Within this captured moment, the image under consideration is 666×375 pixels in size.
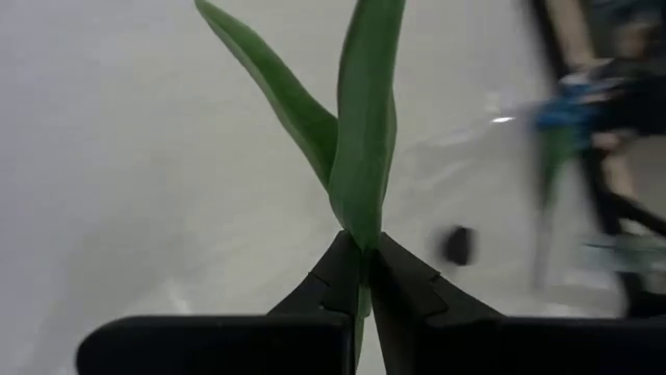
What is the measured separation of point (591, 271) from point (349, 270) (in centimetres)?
68.5

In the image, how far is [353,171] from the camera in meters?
0.104

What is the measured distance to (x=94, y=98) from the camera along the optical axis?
23.5 cm

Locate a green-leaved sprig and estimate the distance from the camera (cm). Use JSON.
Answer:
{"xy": [364, 156], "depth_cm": 10.2}

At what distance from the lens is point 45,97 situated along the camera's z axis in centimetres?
22.1

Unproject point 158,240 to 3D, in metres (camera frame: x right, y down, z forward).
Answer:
(-0.130, 0.036, 0.247)

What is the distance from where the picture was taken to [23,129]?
214 mm

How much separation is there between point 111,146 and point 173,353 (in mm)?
252

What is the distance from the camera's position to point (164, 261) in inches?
9.72

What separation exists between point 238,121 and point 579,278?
0.596 m

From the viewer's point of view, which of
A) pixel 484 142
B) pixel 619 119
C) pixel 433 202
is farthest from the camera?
pixel 619 119

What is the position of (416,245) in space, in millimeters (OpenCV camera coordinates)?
(91, 61, 377)

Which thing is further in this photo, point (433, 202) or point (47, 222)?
point (433, 202)

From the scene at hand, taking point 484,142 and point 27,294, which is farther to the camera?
point 484,142

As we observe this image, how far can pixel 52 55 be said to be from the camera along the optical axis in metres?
0.226

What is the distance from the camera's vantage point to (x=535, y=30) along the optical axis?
1.892ft

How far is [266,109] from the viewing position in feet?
0.993

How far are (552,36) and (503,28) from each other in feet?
0.436
